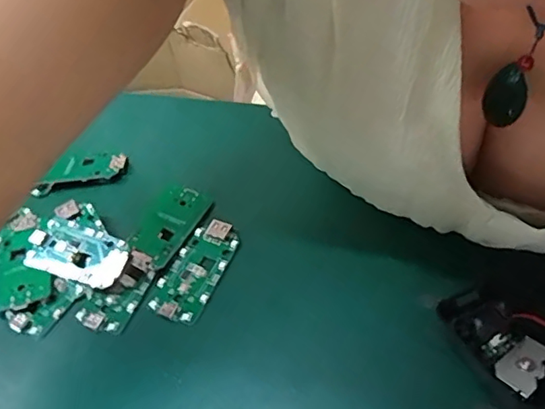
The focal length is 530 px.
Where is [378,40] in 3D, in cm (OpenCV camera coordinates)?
(4.0, -6.2, 19.3)

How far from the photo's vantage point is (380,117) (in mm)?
221

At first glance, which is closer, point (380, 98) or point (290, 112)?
point (380, 98)

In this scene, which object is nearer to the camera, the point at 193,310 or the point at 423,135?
the point at 423,135

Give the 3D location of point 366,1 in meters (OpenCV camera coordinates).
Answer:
(0.034, -0.073, 0.183)

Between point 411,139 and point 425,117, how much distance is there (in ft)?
0.051

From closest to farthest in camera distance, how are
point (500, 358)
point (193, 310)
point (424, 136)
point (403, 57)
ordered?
point (403, 57)
point (424, 136)
point (500, 358)
point (193, 310)

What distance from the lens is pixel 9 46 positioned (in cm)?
17.2

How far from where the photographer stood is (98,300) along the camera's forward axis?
0.305 meters

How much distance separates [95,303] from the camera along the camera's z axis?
304 millimetres

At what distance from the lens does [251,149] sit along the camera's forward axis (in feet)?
1.238

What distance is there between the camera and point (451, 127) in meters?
0.203

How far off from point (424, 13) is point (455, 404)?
18.4 cm

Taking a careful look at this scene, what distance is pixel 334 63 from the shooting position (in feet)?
0.688

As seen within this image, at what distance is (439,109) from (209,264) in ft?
0.538

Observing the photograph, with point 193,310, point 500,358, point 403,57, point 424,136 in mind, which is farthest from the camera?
point 193,310

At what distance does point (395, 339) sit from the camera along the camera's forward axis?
29.5cm

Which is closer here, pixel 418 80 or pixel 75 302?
pixel 418 80

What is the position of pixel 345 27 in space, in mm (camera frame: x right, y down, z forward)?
(28, -67, 193)

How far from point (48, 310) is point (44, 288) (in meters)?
0.013

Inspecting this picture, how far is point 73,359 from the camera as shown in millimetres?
343

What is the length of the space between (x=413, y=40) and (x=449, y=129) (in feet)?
0.129

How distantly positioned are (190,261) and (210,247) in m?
0.014
